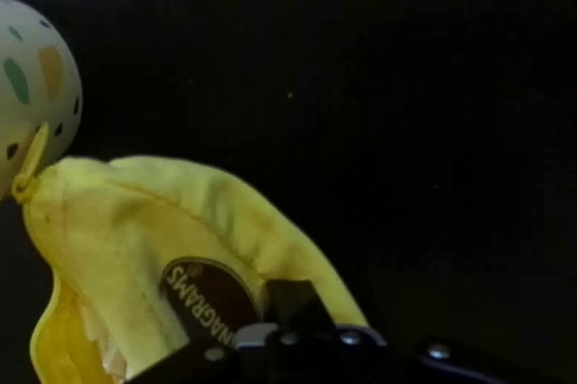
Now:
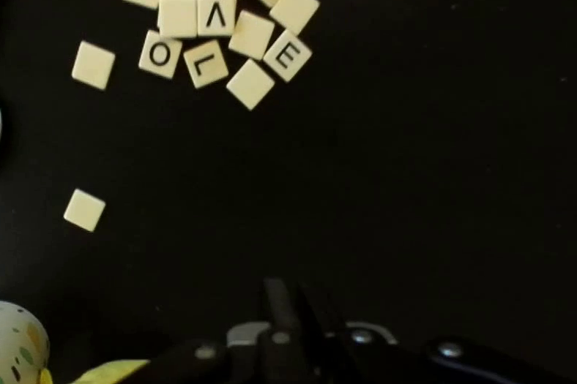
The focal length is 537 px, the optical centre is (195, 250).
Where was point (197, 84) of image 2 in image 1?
out of view
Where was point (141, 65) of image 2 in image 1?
out of view
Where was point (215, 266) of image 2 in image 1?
[435, 18]
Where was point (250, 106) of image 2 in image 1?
out of view
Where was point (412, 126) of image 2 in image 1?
out of view
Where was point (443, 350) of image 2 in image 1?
on the gripper
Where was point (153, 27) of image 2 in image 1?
out of view
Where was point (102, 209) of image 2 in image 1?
out of view
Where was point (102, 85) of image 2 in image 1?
out of view
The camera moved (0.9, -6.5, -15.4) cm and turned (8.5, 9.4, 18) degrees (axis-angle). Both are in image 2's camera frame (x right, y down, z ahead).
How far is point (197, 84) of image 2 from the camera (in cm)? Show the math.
Match in image 1: out of view, so can't triangulate
Depth by eye ≈ 28.5 cm
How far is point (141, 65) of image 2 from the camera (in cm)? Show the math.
Match in image 1: out of view, so can't triangulate
Depth by eye ≈ 28.3 cm
